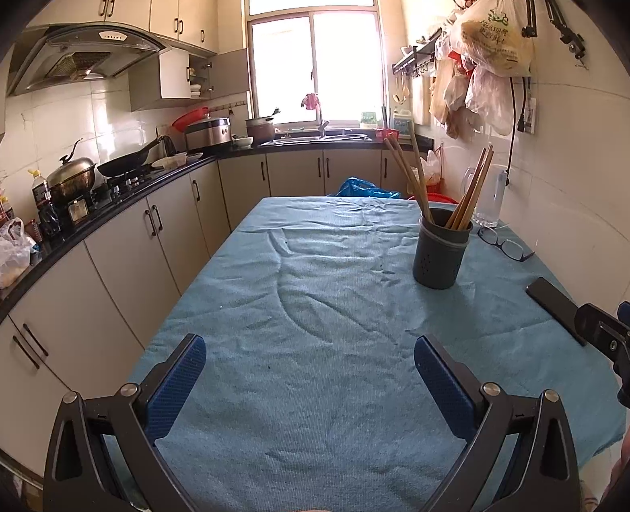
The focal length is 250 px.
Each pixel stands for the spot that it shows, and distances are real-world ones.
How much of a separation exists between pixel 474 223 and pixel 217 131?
1584mm

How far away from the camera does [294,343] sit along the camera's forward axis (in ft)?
0.89

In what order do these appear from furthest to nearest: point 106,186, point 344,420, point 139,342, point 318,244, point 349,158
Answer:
point 349,158 → point 106,186 → point 139,342 → point 318,244 → point 344,420

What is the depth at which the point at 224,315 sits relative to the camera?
30.8 centimetres

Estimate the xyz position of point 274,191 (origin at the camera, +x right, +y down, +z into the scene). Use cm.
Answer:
(-26.8, -43.6, 161.9)

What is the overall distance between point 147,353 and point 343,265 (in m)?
0.32

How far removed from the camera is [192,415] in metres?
0.18

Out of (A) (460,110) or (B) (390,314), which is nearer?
(B) (390,314)

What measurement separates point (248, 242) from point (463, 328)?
1.337ft

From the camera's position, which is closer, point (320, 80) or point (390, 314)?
point (390, 314)

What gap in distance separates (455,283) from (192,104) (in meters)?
2.35

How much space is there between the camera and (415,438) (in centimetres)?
16.2

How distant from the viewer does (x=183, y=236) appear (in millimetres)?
1209

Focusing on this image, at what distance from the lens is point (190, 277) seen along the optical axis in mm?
1278

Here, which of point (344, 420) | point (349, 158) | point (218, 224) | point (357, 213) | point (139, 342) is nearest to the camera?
point (344, 420)

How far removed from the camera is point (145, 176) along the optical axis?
1098mm

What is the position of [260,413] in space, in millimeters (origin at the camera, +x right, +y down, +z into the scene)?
(-50, 146, 192)

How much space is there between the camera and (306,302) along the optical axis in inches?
12.92

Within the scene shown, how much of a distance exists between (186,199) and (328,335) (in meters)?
1.25

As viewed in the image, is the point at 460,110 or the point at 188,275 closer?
the point at 460,110

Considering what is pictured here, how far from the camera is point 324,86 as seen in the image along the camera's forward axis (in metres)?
1.73

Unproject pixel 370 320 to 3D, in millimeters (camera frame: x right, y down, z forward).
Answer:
(70, 80, 299)

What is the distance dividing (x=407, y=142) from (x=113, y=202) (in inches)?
67.72
